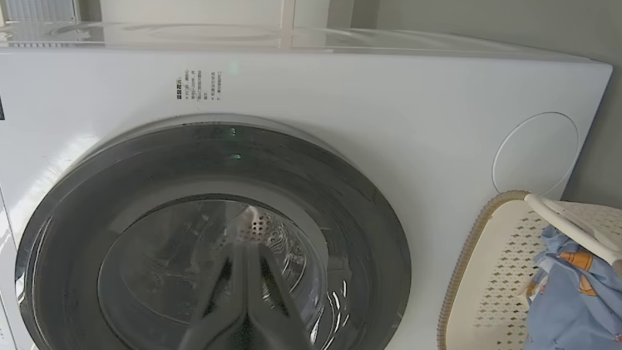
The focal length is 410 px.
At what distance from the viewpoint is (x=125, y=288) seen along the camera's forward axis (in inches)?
19.57

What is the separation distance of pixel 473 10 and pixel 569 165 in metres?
0.353

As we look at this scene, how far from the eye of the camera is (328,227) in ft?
1.513

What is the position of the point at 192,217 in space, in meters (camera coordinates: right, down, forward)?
(-0.146, 0.053, 0.493)

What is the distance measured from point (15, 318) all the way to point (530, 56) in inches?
27.22

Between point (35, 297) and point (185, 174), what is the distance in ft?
0.757

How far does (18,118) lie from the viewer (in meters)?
0.364

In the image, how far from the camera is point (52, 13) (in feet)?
3.338

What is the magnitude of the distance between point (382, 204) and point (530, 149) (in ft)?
0.630

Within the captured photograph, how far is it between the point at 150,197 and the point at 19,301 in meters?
0.205

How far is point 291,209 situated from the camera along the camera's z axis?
0.448 metres

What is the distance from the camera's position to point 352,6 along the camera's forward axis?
1098mm

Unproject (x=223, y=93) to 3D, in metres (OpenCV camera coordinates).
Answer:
(-0.087, -0.081, 0.404)

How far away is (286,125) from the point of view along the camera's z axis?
0.425 metres

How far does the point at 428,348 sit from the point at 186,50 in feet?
1.728

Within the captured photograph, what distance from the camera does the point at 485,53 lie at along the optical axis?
1.602ft

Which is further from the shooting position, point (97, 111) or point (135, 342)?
point (135, 342)

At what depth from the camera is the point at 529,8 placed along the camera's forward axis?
2.092ft

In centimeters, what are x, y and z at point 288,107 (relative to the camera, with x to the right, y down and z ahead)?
(-2.3, -6.8, 42.6)

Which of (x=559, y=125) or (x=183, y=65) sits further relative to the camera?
(x=559, y=125)

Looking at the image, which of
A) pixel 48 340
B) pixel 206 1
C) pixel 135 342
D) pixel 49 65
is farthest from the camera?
pixel 206 1

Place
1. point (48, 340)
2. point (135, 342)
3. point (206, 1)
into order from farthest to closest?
point (206, 1) → point (135, 342) → point (48, 340)

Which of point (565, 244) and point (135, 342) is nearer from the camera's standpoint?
point (565, 244)
